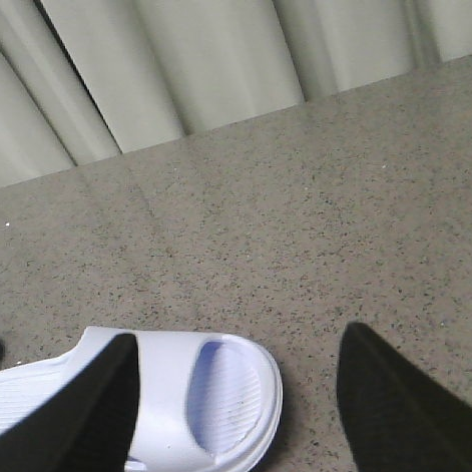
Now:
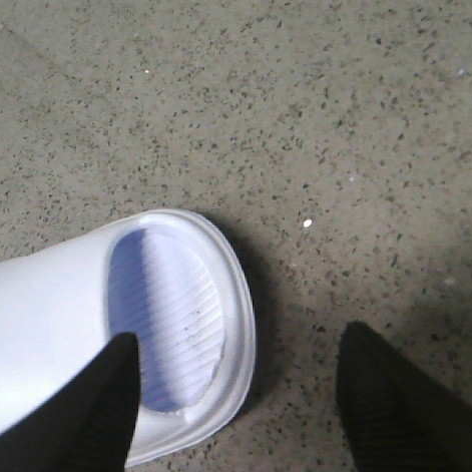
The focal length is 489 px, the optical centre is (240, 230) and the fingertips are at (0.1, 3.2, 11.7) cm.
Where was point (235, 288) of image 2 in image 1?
[274, 392]
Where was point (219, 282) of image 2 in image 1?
[265, 386]
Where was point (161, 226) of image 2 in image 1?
[235, 344]
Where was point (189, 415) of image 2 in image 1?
[219, 459]
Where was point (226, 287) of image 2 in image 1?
[269, 391]
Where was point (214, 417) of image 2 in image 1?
[235, 467]
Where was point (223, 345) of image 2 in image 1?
[256, 422]
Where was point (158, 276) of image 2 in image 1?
[221, 375]
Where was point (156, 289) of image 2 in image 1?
[216, 383]
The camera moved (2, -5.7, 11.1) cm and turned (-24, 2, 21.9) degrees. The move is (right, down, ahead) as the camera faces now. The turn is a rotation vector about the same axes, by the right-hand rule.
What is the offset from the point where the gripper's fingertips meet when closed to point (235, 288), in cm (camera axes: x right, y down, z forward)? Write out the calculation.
Same point in image 1: (274, 392)
Lens distortion: small
Without the rotation = (274, 392) rotated by (24, -2, -21.9) degrees = (273, 166)
Shift in y = 166 - 288 = -122 px
Pixels from centre = 166 - 230 = -64 px
Depth = (focal length · move down - pixels from centre · move ahead) / shift = (489 · (-5.7) - (-64) · 11.1) / (-122) = (-2787.3 - (-710.4)) / (-122) = -2076.9 / (-122) = 17.0 cm
Right of the camera = (x - centre x) · depth / focal length = (235 - 240) · 17.0 / 489 = -0.2 cm
Down from the camera = (y - centre y) · depth / focal length = (288 - 230) · 17.0 / 489 = 2.0 cm
Offset = (right, down, depth) - fingertips = (-0.2, 2.0, 17.0) - (0.1, 3.2, 11.7) = (-0.3, -1.2, 5.3) cm
If I closed now, would that point be between the fingertips? no
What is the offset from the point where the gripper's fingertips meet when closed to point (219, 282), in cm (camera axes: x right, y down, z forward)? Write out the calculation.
Same point in image 1: (265, 386)
Lens distortion: small
Without the rotation = (265, 386) rotated by (24, -2, -21.9) degrees = (263, 164)
Shift in y = 164 - 282 = -118 px
Pixels from centre = 164 - 230 = -66 px
Depth = (focal length · move down - pixels from centre · move ahead) / shift = (489 · (-5.7) - (-66) · 11.1) / (-118) = (-2787.3 - (-732.6)) / (-118) = -2054.7 / (-118) = 17.4 cm
Right of the camera = (x - centre x) · depth / focal length = (219 - 240) · 17.4 / 489 = -0.7 cm
Down from the camera = (y - centre y) · depth / focal length = (282 - 230) · 17.4 / 489 = 1.9 cm
Offset = (right, down, depth) - fingertips = (-0.7, 1.9, 17.4) - (0.1, 3.2, 11.7) = (-0.8, -1.3, 5.7) cm
If I closed now, would that point be between the fingertips? no
